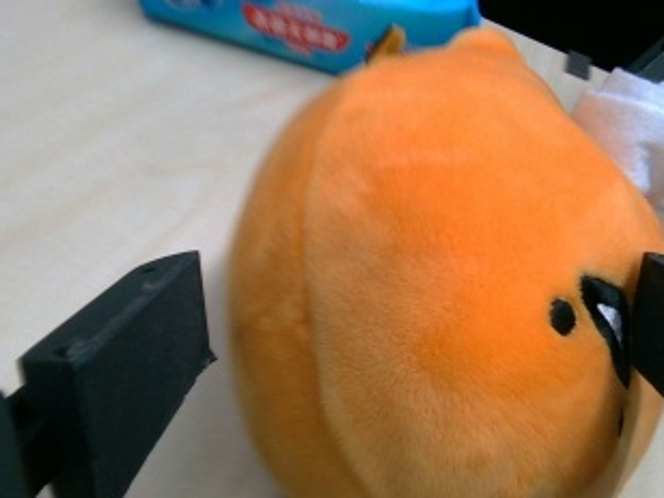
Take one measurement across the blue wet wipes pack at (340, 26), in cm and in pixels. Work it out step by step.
True size ≈ 16.4 cm
Opposite edges: (182, 26), (466, 26)
Size in the image = 466 - 182 = 284 px
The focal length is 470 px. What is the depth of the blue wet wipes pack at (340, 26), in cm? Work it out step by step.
Depth = focal length × true size / size in the image = 470 × 16.4 / 284 = 27.1 cm
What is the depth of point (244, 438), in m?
0.138
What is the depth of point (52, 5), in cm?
26.3
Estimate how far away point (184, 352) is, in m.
0.083
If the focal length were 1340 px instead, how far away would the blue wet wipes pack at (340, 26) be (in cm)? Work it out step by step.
Depth = focal length × true size / size in the image = 1340 × 16.4 / 284 = 77.4 cm
